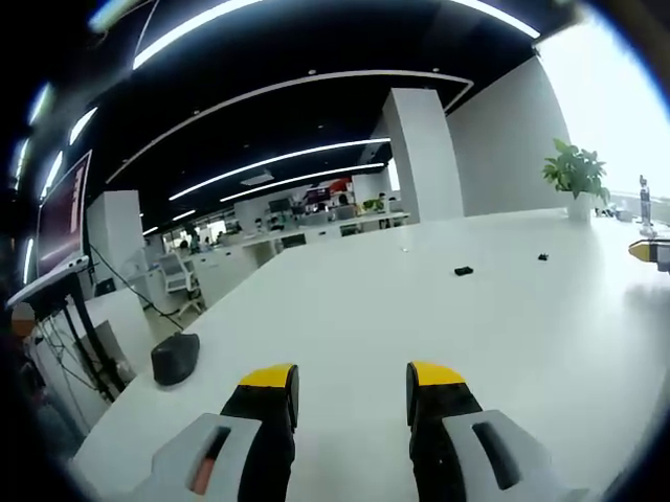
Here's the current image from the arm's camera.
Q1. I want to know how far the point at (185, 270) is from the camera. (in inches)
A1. 92.5 in

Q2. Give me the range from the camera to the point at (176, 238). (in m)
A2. 4.139 m

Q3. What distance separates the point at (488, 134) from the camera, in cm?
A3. 213.2 cm

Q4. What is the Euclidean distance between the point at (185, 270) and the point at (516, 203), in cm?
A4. 427.8 cm

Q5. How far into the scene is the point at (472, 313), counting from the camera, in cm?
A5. 21.2 cm

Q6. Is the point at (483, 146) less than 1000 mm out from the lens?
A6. no

